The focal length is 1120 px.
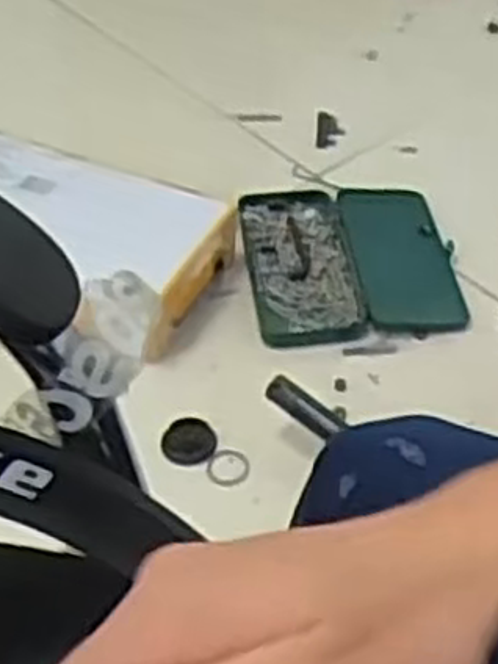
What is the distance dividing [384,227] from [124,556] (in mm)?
975

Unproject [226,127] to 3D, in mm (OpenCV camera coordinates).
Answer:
(-31, -280, 1526)

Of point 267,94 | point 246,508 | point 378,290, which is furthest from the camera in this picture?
point 267,94

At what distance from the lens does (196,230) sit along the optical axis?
1296 mm

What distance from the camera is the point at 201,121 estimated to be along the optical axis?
1.524 m

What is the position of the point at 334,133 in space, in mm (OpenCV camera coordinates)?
(118, -274, 1529)

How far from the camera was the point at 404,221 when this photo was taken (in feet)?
4.573

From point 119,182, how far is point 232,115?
1.019 feet

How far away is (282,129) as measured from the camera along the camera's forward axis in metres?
1.524

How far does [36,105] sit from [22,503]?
1.173 metres

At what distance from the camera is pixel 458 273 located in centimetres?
133.3

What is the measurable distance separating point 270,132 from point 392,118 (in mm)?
183

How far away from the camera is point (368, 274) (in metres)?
1.312

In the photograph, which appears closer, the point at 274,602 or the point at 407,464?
the point at 274,602

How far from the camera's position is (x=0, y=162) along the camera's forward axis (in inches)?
51.54

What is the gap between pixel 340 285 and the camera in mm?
1296

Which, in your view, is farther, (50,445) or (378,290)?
(378,290)

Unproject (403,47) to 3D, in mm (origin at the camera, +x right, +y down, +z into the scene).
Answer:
(235, -435, 1677)

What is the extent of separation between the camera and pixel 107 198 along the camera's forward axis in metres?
1.285

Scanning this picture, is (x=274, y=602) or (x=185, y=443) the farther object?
(x=185, y=443)

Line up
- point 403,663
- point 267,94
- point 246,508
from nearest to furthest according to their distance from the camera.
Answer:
point 403,663
point 246,508
point 267,94

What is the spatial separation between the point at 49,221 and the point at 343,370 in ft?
1.220

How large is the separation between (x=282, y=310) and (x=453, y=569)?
1.002m
